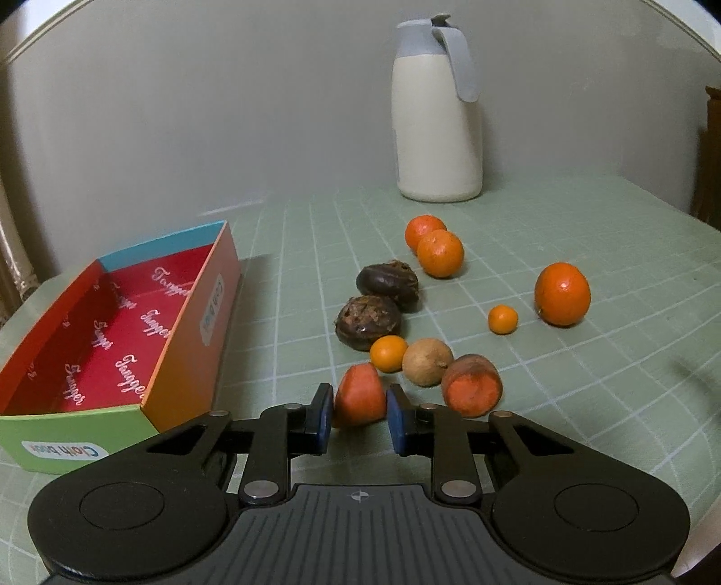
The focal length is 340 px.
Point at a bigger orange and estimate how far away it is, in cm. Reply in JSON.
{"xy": [562, 291], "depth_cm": 19.4}
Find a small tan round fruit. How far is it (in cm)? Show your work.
Location: (426, 358)
Edge pixels: (413, 382), (439, 340)
Size in the image = sqrt((439 - 413)**2 + (382 - 340)**2) = 49 px
Real size ~ 2.7 cm
Distance from the camera = focal length * real size / size in the image = 340 * 2.7 / 49 = 18.7 cm
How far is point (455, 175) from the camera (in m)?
0.431
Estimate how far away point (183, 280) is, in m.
0.333
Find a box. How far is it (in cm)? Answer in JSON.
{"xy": [118, 362], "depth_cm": 23.2}
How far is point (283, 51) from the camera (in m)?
0.416
